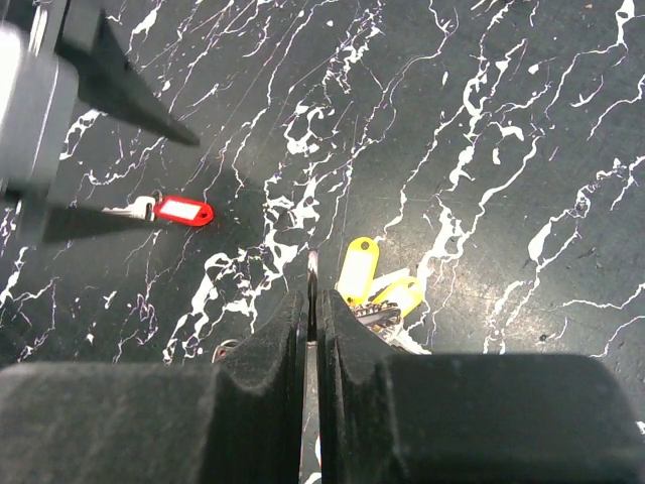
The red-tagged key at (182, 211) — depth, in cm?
The camera is 30.5 cm from the red-tagged key at (182, 211).
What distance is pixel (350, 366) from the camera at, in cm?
Roughly 7.6 cm.
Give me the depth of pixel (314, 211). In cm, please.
Depth: 29.1 cm.
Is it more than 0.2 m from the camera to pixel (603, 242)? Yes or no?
yes
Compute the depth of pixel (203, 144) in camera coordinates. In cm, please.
Pixel (203, 144) sits about 32.0 cm away.
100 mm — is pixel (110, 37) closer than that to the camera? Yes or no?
no
